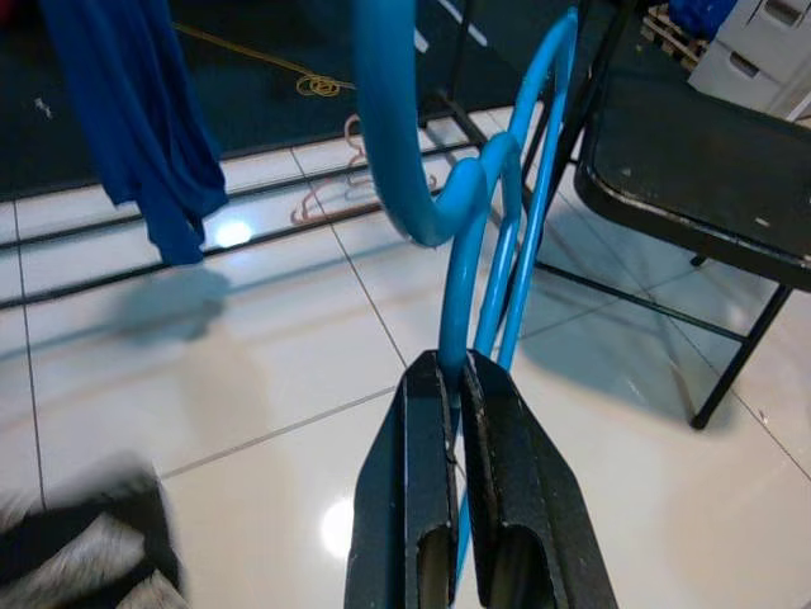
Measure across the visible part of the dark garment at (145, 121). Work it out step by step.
Actual size ≈ 12.6 cm
Opposite edges: (89, 141), (195, 104)
Size in the image = √((195 - 89)² + (141 - 104)²) = 112 px
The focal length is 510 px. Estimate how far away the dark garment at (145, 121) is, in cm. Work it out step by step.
Depth = focal length × actual size / size in the image = 510 × 12.6 / 112 = 57.4 cm
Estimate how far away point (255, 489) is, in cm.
74.6
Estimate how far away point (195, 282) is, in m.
0.929
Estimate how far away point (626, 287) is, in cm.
107.5
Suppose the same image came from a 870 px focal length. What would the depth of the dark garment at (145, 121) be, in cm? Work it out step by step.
Depth = focal length × actual size / size in the image = 870 × 12.6 / 112 = 97.9 cm
